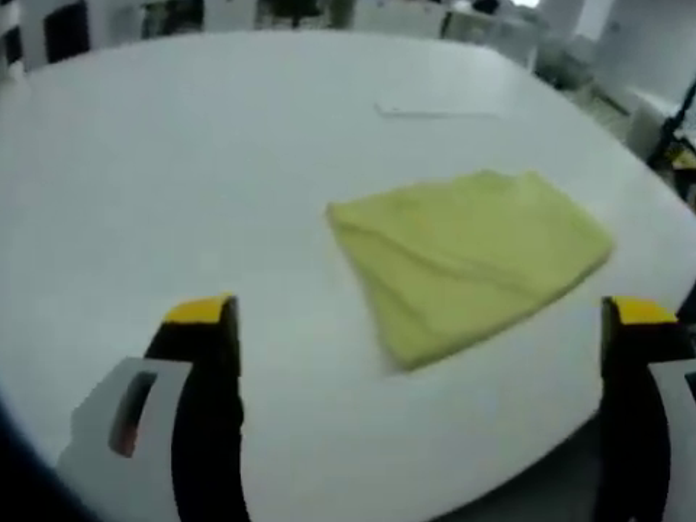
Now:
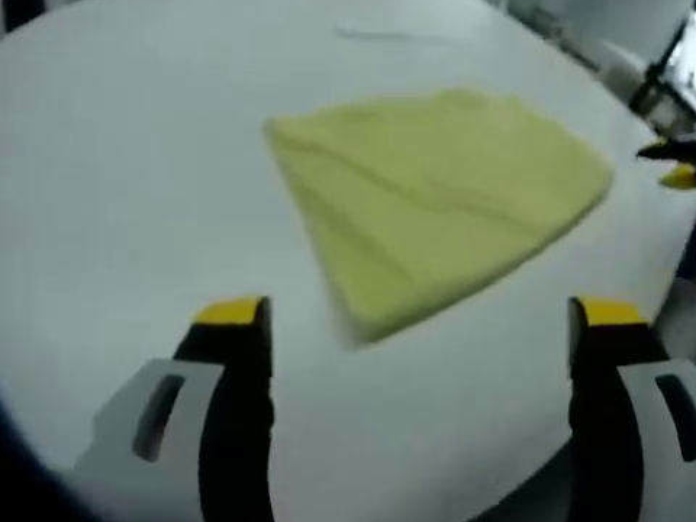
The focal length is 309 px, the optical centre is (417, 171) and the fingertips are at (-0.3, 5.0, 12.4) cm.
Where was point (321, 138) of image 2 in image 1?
[372, 223]
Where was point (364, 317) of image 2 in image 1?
[402, 355]
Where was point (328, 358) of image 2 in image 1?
[373, 381]
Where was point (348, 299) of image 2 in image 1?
[390, 342]
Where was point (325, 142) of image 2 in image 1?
[376, 226]
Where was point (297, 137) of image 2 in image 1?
[353, 222]
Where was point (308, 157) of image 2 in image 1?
[361, 239]
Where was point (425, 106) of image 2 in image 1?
[457, 192]
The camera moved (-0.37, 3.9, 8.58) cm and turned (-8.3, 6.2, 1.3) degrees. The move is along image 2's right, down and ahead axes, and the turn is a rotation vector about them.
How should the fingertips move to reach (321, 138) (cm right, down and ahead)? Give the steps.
Same point in image 1: (372, 223)
Lens distortion: small
With the camera's turn undone = (372, 223) rotated by (8.3, -6.2, -1.3) degrees = (339, 180)
Disparity in y = 180 - 138 = 42 px
Pixels from centre = 180 - 171 = 9 px
Depth = (focal length · move down - pixels from centre · move ahead) / disparity = (309 · 3.9 - 9 · 8.58) / 42 = (1205.1 - 77.22) / 42 = 1127.88 / 42 = 26.9 cm
Right of the camera ≈ -8.7 cm
Down from the camera ≈ -3.0 cm
Offset = (right, down, depth) - fingertips = (-8.7, -3.0, 26.9) - (-0.3, 5.0, 12.4) = (-8.4, -8.0, 14.5) cm
Between the fingers? no
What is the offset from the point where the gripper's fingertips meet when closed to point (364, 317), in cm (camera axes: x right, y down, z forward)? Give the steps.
Same point in image 1: (402, 355)
Lens distortion: too large to triangulate
Estimated depth ≈ 17.3 cm
Right of the camera ≈ -3.2 cm
Down from the camera ≈ 9.0 cm
Offset = (right, down, depth) - fingertips = (-3.2, 9.0, 17.3) - (-0.3, 5.0, 12.4) = (-2.9, 4.0, 4.9) cm
Between the fingers? no
